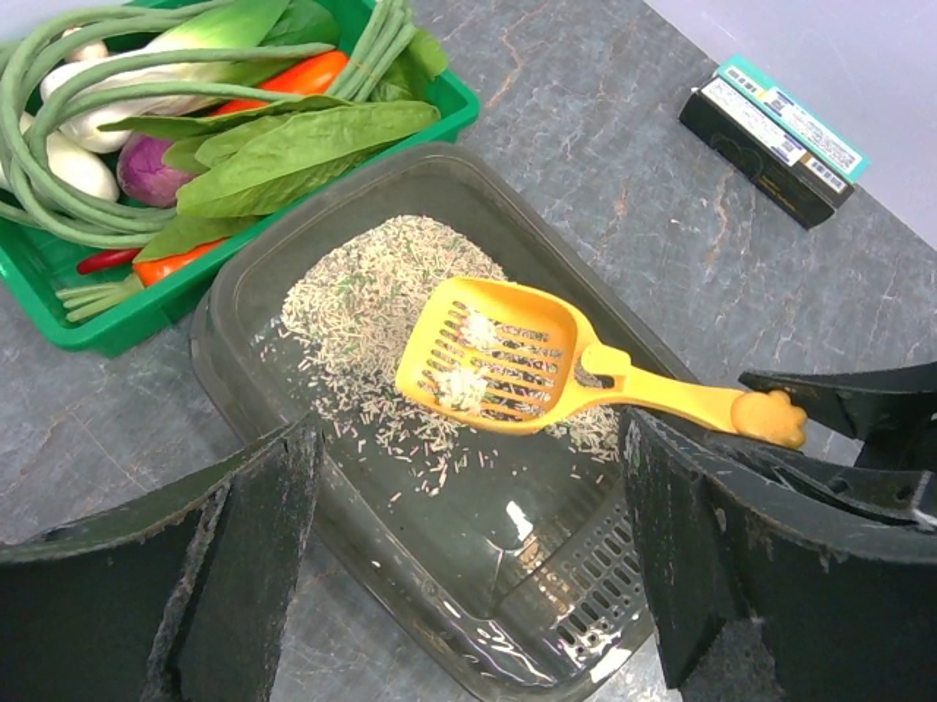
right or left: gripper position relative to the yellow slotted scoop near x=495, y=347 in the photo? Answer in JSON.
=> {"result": "left"}
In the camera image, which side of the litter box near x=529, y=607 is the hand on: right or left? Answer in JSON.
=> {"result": "left"}
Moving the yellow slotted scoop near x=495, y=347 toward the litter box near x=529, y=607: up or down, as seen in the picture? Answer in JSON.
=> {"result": "down"}
